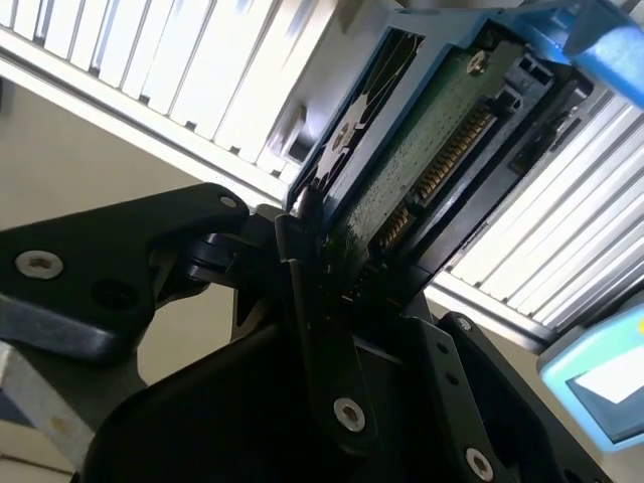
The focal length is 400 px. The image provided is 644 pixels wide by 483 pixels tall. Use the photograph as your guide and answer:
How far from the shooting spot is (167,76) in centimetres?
31.7

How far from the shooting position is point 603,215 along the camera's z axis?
371 mm

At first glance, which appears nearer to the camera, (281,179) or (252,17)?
(252,17)

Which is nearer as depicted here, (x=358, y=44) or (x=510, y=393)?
(x=510, y=393)

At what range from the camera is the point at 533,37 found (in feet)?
0.282

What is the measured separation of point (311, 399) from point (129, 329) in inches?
1.26

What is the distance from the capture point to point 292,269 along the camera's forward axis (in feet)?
0.318

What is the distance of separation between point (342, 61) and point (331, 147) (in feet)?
0.514

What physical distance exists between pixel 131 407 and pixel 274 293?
0.045m

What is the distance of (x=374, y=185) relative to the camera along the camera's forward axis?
11.9 centimetres

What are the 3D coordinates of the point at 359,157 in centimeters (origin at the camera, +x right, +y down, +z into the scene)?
(1.3, -2.7, 13.3)

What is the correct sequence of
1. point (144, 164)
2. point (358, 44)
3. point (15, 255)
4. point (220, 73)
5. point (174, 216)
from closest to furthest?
point (15, 255) → point (174, 216) → point (358, 44) → point (220, 73) → point (144, 164)

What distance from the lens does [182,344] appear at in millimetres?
1568

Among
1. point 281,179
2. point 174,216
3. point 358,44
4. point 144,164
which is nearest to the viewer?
point 174,216

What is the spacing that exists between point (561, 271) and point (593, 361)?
0.348 feet

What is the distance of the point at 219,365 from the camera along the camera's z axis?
0.073 metres

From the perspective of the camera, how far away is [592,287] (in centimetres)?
41.7

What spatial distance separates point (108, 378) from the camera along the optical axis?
0.064 m

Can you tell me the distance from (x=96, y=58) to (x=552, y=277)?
18.36 inches

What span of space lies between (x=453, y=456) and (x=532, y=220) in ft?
1.180

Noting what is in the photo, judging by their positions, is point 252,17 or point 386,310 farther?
point 252,17

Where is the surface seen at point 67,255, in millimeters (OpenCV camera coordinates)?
(-45, 3, 70)

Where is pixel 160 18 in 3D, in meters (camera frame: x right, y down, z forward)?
(-0.119, -0.165, 0.295)
